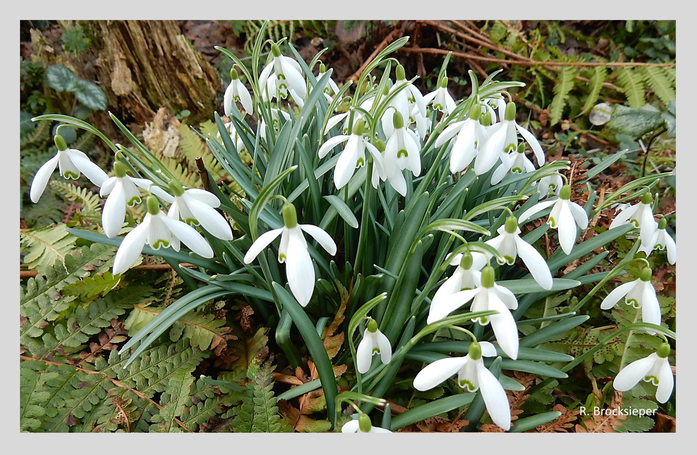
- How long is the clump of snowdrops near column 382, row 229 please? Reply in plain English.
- Somewhere around 8.1 in.
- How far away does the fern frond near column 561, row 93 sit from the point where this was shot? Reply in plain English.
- 15.7 in.
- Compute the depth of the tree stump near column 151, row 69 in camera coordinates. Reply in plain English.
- Close to 14.8 in.
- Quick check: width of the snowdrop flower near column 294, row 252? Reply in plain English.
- That'd be about 1.1 in.
